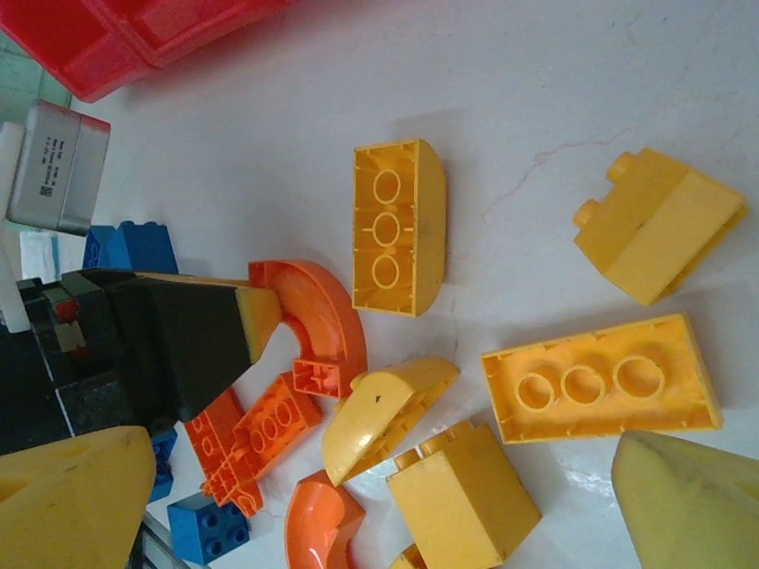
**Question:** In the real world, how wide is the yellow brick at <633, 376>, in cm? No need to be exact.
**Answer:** 3

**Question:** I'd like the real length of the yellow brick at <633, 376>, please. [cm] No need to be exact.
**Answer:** 6

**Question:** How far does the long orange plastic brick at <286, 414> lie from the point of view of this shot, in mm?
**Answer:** 247

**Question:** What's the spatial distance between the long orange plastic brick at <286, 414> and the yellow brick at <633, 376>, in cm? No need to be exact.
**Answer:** 17

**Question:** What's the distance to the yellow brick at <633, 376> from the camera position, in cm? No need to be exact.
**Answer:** 14

